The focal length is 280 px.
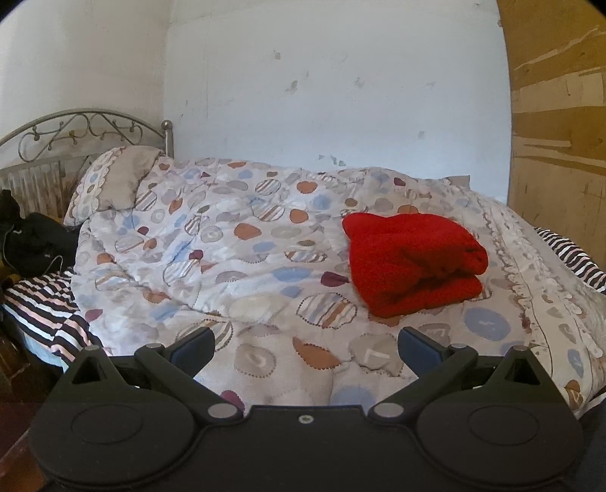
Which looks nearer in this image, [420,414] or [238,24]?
[420,414]

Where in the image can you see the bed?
(46,318)

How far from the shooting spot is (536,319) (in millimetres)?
298

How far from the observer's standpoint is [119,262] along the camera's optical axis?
2.039ft

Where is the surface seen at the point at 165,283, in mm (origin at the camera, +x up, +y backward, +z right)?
(-42, -504, -276)

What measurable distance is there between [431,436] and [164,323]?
1.338 ft

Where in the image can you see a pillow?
[114,186]

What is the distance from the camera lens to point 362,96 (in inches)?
57.47

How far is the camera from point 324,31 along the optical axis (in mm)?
1328

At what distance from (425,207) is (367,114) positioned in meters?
1.039

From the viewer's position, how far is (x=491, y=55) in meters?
1.132

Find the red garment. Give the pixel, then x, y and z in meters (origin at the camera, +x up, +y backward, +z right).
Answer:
(409, 261), at (0.000, -0.350, 0.132)

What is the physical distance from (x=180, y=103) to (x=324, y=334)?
203.8 cm

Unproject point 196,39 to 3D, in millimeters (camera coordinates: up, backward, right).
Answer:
(1603, -1458, -798)

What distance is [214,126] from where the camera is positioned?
169.7 centimetres

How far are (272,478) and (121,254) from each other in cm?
78.4

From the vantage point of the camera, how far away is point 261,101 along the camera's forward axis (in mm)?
1582

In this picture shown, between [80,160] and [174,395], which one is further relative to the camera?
[80,160]

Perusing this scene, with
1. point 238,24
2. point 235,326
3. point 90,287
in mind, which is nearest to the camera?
point 235,326

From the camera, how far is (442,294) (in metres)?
0.380
